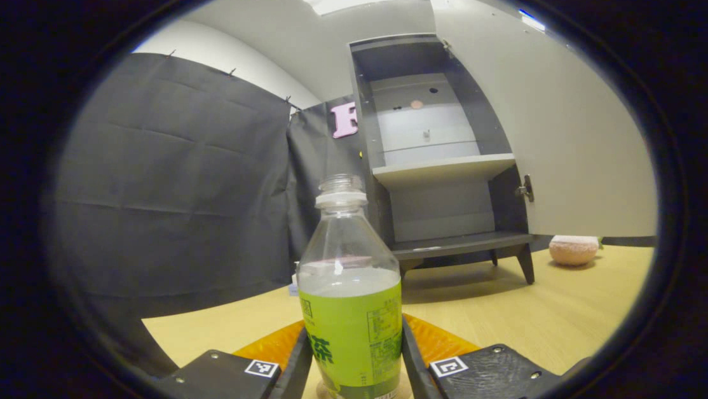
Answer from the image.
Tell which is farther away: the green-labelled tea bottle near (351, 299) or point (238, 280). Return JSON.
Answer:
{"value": "point (238, 280)"}
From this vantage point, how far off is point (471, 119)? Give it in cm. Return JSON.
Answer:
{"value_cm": 63.8}
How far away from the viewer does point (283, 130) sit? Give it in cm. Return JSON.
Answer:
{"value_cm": 141.4}
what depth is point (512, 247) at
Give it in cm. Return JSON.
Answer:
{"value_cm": 36.7}
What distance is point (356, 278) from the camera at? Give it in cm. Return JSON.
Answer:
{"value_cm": 9.2}
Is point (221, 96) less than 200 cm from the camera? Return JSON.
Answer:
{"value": true}
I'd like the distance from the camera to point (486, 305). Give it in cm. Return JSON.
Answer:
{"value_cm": 29.7}
